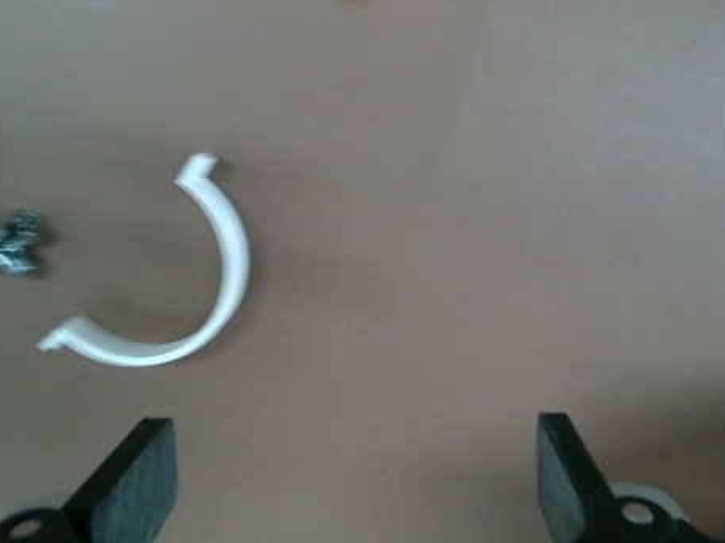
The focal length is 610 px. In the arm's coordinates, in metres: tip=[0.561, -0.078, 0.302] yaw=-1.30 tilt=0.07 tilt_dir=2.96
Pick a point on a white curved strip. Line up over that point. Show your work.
White curved strip: at (79, 333)
Where the gripper would land: (396, 220)
Error right in the picture ≈ -0.245 m
Error up in the picture ≈ -0.082 m
Picture right, in the arm's axes = (cos(yaw), sin(yaw)) = (cos(-1.30), sin(-1.30)) = (0.267, -0.964)
Picture up, in the arm's axes = (-sin(yaw), cos(yaw)) = (0.964, 0.267)
Move = error right × picture right + error up × picture up = -0.245 × (0.267, -0.964) + (-0.082) × (0.964, 0.267) = (-0.144, 0.214) m
Goal = tip + move = (0.561, -0.078) + (-0.144, 0.214) = (0.417, 0.136) m
Distance to move = √((-0.144)² + 0.214²) = 0.258 m
Lined up to begin with (within 0.02 m)? 0.258 ≥ 0.02, so no
